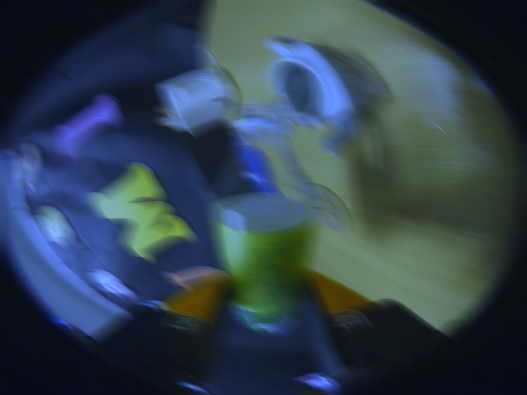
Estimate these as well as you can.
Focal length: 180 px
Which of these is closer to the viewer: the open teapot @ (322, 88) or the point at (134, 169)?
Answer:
the open teapot @ (322, 88)
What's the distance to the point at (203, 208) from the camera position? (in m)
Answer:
0.569 m
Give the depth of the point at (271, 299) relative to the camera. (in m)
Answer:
0.094 m
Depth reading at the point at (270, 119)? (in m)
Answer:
0.089 m
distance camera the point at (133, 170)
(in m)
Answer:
0.467 m
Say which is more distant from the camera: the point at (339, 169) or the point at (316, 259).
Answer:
the point at (316, 259)
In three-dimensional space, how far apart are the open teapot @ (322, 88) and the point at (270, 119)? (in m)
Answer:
0.046 m
